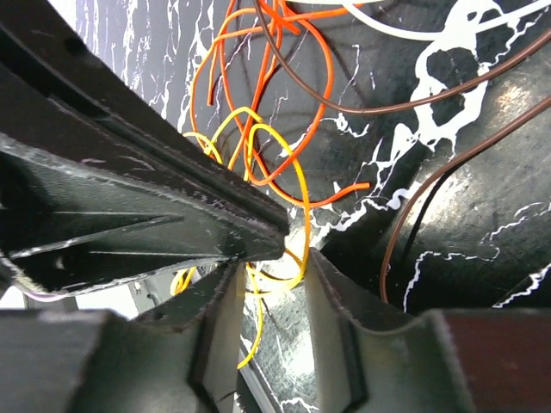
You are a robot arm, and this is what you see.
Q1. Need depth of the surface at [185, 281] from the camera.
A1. That's 0.258 m.

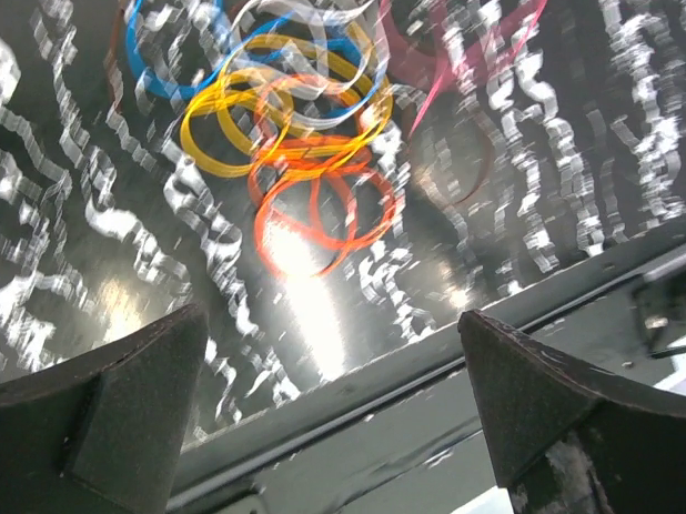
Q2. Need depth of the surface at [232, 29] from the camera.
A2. That's 0.325 m.

